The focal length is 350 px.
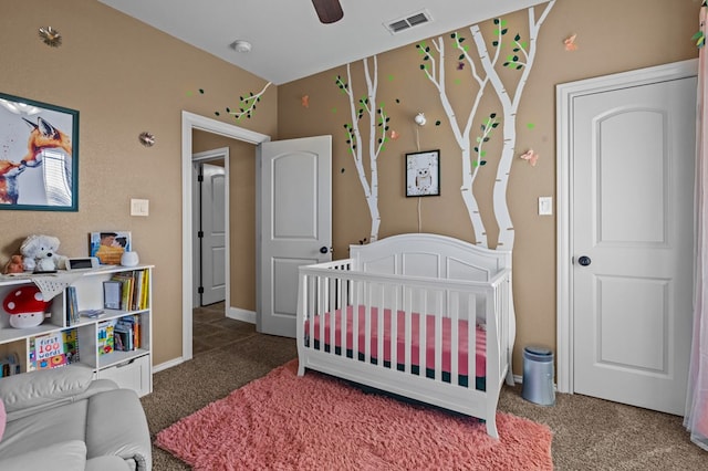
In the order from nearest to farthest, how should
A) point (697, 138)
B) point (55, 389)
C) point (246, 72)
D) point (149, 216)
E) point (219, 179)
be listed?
point (55, 389) → point (697, 138) → point (149, 216) → point (246, 72) → point (219, 179)

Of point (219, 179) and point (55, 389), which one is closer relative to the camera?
point (55, 389)

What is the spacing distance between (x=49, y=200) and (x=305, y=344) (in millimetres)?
1816

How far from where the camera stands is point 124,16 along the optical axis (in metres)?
2.48

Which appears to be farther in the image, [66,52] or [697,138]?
[66,52]

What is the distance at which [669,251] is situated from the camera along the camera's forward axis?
2018mm

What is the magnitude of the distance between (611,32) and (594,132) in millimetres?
603

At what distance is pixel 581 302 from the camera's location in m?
2.27

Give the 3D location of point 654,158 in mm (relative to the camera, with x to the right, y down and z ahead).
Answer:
(1753, -449, 2059)

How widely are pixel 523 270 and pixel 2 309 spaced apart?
314 centimetres

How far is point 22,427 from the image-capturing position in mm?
1195

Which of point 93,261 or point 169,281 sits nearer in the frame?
point 93,261

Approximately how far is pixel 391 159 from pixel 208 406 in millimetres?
2229

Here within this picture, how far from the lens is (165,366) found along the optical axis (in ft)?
8.93

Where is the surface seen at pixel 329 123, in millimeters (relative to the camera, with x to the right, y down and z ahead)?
(-238, -1074, 3373)

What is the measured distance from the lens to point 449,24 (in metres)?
2.62

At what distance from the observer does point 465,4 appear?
2.38 metres

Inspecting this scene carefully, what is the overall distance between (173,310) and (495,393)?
2399 mm

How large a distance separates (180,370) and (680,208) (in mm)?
3435

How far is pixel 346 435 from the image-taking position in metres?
1.79

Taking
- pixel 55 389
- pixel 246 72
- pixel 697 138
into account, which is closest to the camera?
pixel 55 389

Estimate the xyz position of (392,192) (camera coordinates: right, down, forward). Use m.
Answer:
(0.33, -0.36, 3.01)

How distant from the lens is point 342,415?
198cm
